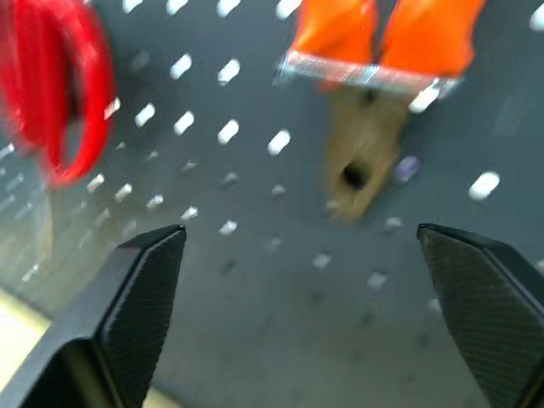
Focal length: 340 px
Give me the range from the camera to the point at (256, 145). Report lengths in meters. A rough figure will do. 0.13 meters
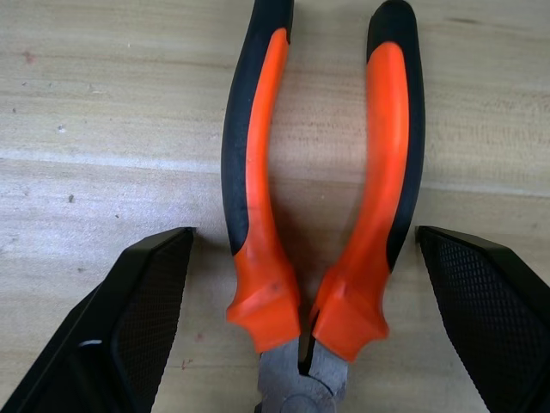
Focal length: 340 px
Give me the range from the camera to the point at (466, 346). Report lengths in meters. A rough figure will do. 0.08 meters
